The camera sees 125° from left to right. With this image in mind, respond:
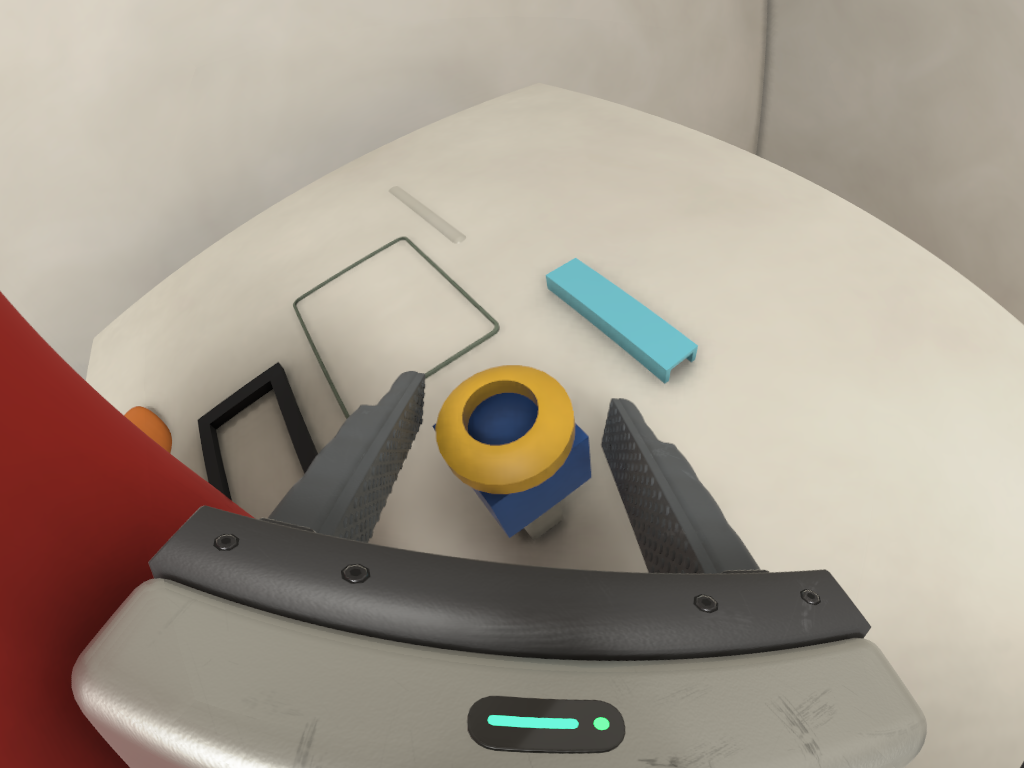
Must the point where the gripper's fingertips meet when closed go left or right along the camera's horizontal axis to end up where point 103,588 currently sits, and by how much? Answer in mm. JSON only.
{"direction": "left", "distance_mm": 81}

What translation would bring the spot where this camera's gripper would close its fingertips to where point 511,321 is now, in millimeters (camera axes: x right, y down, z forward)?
(-2, -58, 136)

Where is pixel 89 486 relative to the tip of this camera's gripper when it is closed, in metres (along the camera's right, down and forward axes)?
(-0.093, 0.010, -0.138)

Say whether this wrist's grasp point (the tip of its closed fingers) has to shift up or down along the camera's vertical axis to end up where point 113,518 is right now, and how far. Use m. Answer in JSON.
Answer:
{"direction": "down", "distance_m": 0.018}

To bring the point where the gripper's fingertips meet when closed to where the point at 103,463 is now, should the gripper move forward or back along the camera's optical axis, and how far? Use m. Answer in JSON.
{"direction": "back", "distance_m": 0.128}

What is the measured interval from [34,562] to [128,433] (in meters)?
0.070

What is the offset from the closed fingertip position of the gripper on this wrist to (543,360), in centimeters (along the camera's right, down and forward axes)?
(2.0, -2.8, 10.8)

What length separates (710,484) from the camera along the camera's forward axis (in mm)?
242

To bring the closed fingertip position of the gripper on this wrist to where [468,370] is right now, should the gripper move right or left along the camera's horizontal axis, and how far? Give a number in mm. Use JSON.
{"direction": "left", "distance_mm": 32}

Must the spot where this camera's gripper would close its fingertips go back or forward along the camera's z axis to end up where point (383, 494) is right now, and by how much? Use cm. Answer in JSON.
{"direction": "back", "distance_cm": 6.8}

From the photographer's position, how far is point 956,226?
0.905 metres

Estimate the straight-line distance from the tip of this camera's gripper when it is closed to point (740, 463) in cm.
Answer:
13.9

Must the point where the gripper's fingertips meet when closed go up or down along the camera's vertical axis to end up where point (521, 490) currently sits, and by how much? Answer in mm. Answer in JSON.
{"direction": "down", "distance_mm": 26}

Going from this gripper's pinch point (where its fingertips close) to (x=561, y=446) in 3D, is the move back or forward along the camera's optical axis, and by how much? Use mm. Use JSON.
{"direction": "back", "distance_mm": 48}

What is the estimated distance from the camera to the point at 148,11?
1.237 ft

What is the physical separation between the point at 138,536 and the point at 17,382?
0.147 feet

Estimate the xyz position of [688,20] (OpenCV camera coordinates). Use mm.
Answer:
(470, -968, 920)

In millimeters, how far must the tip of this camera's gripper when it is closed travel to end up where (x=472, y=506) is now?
83

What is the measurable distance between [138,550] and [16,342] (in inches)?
2.27

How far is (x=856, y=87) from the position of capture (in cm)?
95.0
